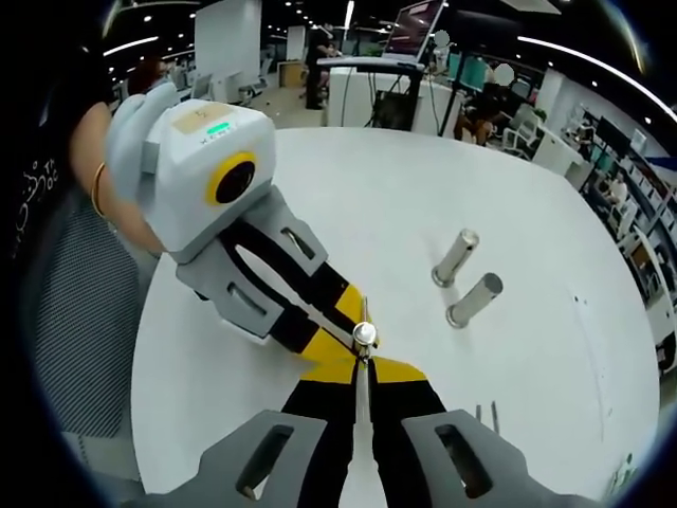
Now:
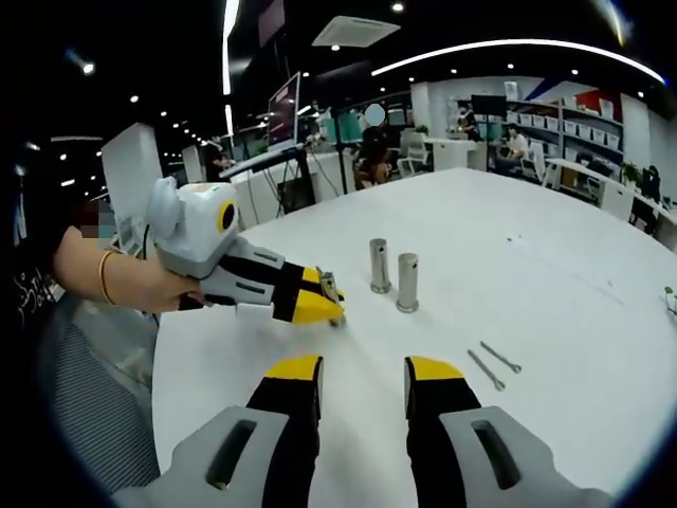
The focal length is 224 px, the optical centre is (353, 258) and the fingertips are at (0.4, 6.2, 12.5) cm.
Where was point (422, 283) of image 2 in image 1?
[486, 309]
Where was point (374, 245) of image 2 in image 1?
[466, 237]
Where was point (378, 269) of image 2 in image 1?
[453, 260]
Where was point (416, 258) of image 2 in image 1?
[500, 291]
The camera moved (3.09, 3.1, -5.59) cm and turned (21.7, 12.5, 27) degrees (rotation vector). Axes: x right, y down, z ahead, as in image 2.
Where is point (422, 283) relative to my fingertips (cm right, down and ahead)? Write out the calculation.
Same point in image 1: (486, 309)
Lens distortion: too large to triangulate
Depth: about 27.4 cm
Right of the camera: about 8.8 cm
Down from the camera: about 3.2 cm
From the fingertips = (right, down, depth) - fingertips = (8.8, 3.2, 27.4) - (0.4, 6.2, 12.5) = (8.4, -3.0, 14.9) cm
Is that point where the fingertips would close? no
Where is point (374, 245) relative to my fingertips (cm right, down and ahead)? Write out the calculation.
Same point in image 1: (466, 237)
Lens distortion: too large to triangulate
Depth: about 24.4 cm
Right of the camera = (x - centre x) * depth / focal length = (374 - 353) * 24.4 / 224 = 2.3 cm
Down from the camera = (y - centre y) * depth / focal length = (245 - 258) * 24.4 / 224 = -1.4 cm
From the fingertips = (right, down, depth) - fingertips = (2.3, -1.4, 24.4) - (0.4, 6.2, 12.5) = (1.9, -7.6, 11.9) cm
Is that point where the fingertips would close? no
